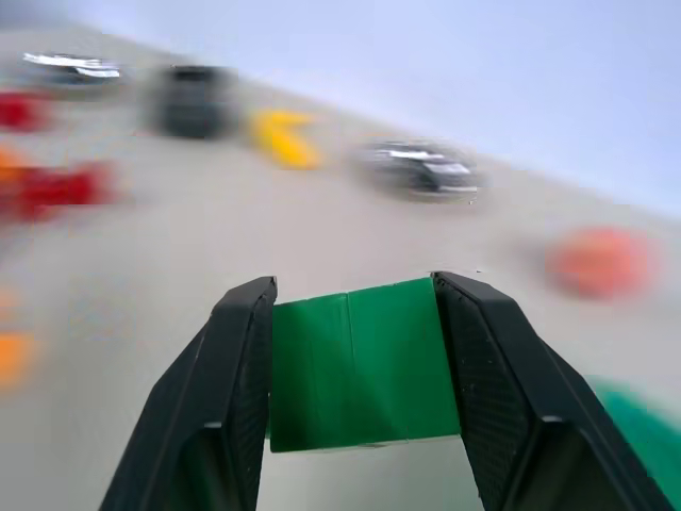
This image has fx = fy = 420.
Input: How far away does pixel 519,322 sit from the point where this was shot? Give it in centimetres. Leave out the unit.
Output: 7.1
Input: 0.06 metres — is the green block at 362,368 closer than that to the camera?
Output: No
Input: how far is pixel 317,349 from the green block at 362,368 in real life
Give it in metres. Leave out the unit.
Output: 0.010
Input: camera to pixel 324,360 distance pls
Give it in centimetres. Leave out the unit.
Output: 8.8
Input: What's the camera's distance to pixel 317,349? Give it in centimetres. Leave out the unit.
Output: 8.9
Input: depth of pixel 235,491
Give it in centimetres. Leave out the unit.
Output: 6.4
